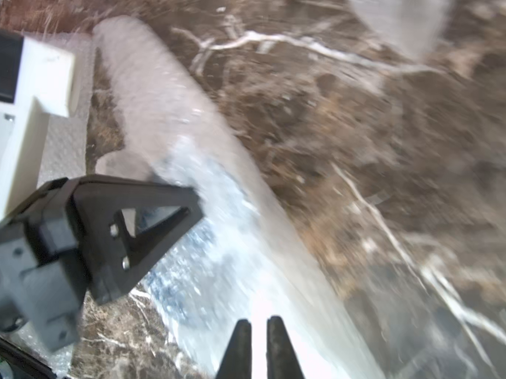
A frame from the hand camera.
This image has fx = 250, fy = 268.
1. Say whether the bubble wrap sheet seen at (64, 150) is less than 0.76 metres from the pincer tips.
yep
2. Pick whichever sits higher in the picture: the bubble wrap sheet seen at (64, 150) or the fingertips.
the bubble wrap sheet seen at (64, 150)
